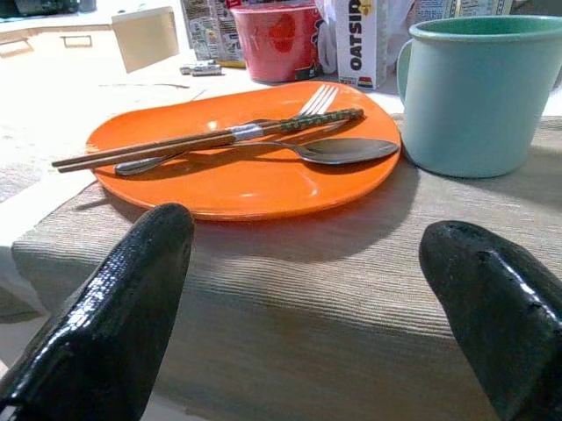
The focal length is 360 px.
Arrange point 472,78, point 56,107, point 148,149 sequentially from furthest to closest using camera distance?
point 56,107 > point 148,149 > point 472,78

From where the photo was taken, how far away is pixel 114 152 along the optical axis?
0.229 meters

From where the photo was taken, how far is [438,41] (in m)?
0.189

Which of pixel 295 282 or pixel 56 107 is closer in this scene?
pixel 295 282

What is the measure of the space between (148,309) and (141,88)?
46.5 centimetres

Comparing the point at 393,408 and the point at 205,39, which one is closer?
the point at 393,408

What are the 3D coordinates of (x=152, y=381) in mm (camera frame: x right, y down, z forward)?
(-26, 36, 72)

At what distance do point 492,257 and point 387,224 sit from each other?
110 millimetres

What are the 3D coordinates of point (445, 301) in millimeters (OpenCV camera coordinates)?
(43, 25, 91)

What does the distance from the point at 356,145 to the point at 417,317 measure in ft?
0.427

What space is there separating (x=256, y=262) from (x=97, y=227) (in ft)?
0.314

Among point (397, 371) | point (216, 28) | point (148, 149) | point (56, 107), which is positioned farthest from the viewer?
point (216, 28)

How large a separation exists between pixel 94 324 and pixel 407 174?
20.3cm

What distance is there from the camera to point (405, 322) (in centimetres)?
13.3

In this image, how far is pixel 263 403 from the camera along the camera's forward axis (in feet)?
0.692

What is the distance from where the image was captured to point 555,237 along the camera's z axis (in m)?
0.165

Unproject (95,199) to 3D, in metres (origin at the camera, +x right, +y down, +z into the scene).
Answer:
(-0.114, -0.003, 0.218)

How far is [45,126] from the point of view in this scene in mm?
347

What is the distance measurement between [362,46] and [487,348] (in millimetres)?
363

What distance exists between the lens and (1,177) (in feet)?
0.822

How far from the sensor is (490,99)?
0.188 meters

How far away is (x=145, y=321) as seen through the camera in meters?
0.067

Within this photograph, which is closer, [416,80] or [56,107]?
[416,80]
